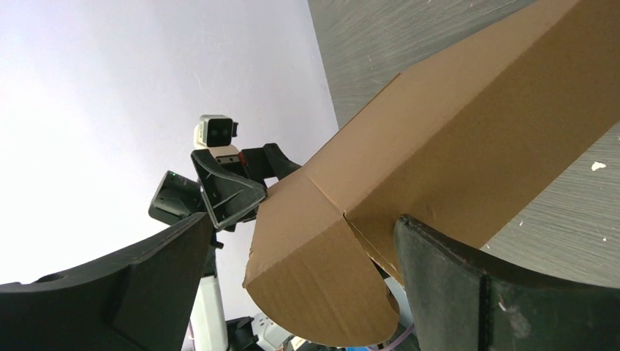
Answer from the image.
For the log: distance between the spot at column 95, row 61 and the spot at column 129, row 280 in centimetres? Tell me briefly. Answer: Best guess: 81.7cm.
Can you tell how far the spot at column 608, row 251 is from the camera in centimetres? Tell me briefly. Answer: 25.6cm or so.
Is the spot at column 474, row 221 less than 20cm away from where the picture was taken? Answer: yes
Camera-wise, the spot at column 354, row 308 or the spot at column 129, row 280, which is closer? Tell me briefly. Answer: The spot at column 129, row 280 is in front.
